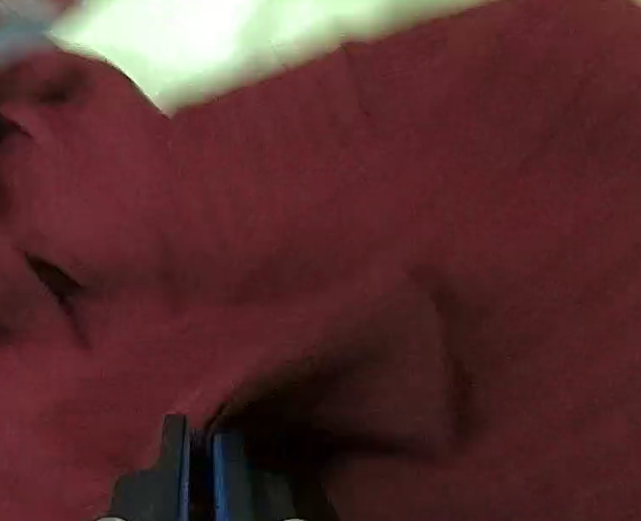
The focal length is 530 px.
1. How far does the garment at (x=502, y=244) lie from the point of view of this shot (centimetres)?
12.5
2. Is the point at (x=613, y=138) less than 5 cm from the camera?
No.
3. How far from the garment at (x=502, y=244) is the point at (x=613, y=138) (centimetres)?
4.1
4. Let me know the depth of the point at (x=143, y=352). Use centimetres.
19.5
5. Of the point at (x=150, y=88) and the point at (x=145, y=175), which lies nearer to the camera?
point at (x=145, y=175)
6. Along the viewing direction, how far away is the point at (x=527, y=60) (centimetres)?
13.7
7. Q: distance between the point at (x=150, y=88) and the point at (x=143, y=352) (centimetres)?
15.0
